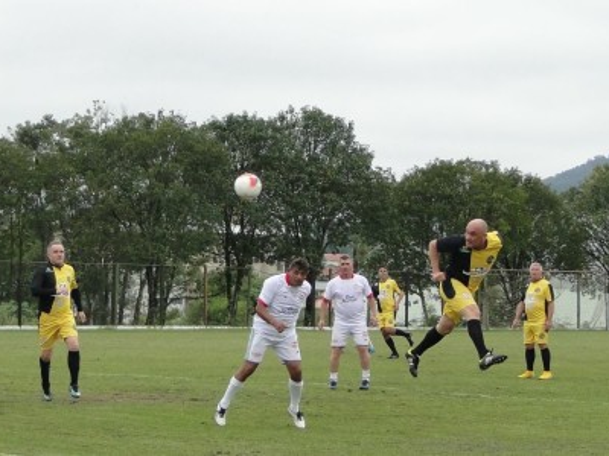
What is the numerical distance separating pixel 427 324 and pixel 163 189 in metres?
14.9

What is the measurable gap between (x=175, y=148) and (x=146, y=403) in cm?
5440

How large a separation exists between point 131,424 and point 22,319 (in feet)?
157

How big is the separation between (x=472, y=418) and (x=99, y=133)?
5890 centimetres

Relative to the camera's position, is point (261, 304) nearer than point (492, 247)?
Yes

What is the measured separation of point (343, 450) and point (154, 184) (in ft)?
190

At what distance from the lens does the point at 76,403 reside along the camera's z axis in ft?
69.9

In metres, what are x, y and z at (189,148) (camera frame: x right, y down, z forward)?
(-5.67, -3.94, 75.45)

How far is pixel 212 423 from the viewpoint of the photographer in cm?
1856

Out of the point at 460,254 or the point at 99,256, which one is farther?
the point at 99,256

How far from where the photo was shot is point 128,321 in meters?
69.4

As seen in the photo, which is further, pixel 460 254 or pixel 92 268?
pixel 92 268

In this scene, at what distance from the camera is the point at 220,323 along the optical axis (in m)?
72.4

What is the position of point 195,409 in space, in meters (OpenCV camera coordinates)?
(-1.46, 2.45, 20.55)

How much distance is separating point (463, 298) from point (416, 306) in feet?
179

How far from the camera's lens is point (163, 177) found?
74.6 m

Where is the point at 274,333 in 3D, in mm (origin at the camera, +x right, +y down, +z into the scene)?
(-356, 1270, 18315)

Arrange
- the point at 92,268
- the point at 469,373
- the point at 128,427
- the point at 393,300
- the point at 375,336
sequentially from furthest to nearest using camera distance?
the point at 92,268 > the point at 375,336 > the point at 393,300 > the point at 469,373 > the point at 128,427

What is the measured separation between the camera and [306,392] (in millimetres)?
24025

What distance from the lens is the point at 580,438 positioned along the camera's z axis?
1729cm

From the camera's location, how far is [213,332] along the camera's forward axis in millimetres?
62634

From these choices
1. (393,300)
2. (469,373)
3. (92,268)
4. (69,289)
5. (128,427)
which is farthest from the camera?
(92,268)

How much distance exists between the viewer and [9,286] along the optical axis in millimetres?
65705
